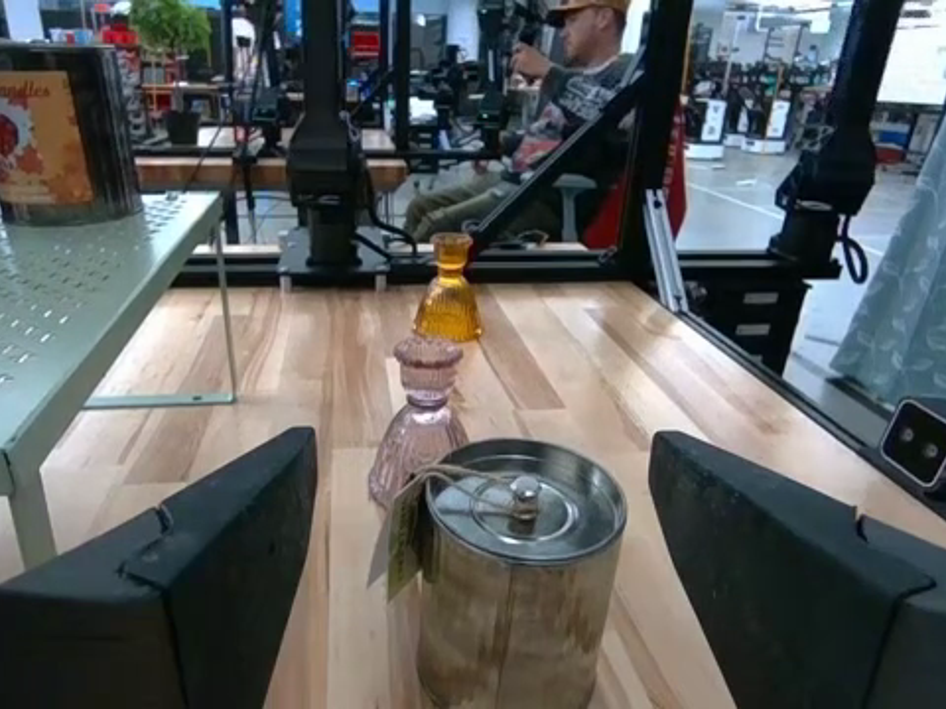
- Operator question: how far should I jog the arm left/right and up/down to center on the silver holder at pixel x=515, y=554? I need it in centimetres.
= right 2.0 / down 8.7
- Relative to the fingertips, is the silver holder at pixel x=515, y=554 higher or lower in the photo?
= lower
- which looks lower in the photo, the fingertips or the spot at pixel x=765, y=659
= the spot at pixel x=765, y=659
